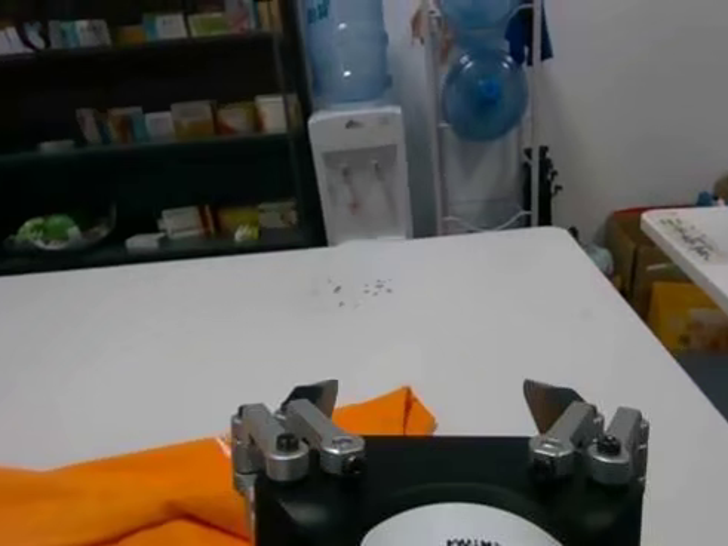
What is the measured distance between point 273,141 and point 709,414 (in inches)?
70.36

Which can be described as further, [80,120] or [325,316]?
[80,120]

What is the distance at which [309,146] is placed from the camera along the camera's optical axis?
6.171 ft

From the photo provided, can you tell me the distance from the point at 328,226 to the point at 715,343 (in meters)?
1.41

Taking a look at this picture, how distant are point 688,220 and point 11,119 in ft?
7.58

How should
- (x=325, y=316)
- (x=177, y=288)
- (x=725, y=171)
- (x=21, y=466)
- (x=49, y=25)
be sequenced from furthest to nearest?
(x=725, y=171) > (x=49, y=25) > (x=177, y=288) > (x=325, y=316) > (x=21, y=466)

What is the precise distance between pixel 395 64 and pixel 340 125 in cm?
45.4

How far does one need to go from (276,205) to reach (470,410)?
5.359 feet

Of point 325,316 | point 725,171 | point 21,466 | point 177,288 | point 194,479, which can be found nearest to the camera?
point 194,479

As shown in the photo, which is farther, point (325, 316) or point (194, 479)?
point (325, 316)

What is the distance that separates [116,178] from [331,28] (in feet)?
3.59

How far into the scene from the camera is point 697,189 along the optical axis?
191.0 centimetres

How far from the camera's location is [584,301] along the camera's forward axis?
525 mm

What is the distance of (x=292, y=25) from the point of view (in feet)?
5.75

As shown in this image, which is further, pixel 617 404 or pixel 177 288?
pixel 177 288

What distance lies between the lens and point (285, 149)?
1.93m

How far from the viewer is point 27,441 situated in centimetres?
45.7

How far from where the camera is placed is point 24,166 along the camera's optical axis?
203.0 centimetres

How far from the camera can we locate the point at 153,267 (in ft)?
2.65

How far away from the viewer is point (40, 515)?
1.203ft

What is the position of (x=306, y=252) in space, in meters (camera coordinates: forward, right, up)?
(0.770, -0.088, 0.031)

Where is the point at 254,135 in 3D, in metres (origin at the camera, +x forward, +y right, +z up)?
(1.658, -0.361, 0.457)

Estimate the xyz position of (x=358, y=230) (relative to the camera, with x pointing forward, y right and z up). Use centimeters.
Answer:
(169.7, -1.6, 14.7)
